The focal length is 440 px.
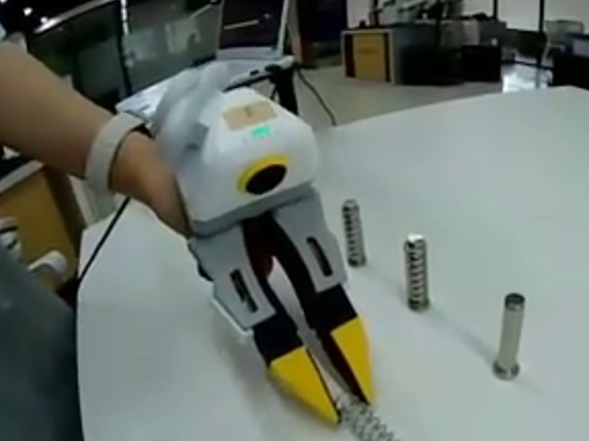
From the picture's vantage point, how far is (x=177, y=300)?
39.3 cm

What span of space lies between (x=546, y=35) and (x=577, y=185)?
5.376 metres

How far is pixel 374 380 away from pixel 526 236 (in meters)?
0.216

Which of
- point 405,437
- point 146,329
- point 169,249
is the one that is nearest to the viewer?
point 405,437

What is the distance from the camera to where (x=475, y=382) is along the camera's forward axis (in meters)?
0.230

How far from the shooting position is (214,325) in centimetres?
34.6

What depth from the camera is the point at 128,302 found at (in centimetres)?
41.6

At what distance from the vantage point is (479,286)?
0.311 metres

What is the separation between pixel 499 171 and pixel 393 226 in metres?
0.190

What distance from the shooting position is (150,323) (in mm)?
372

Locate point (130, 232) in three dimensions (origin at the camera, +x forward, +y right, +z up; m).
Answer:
(0.581, -0.230, -0.004)

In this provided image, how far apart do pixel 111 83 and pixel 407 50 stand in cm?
389.1

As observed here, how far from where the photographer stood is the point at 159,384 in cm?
29.9

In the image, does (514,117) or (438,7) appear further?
(438,7)

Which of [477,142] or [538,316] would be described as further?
[477,142]

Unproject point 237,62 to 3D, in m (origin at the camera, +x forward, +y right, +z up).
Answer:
(0.764, -0.120, 0.289)

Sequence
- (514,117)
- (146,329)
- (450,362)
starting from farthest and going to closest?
(514,117)
(146,329)
(450,362)

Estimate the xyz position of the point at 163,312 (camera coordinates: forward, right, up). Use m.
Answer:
(0.383, -0.123, -0.076)

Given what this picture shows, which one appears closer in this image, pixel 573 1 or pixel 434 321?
pixel 434 321

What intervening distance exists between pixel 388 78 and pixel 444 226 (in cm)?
482.3

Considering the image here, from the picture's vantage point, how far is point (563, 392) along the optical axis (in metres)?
0.205

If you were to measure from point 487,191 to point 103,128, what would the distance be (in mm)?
393

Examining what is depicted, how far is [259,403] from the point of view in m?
0.261
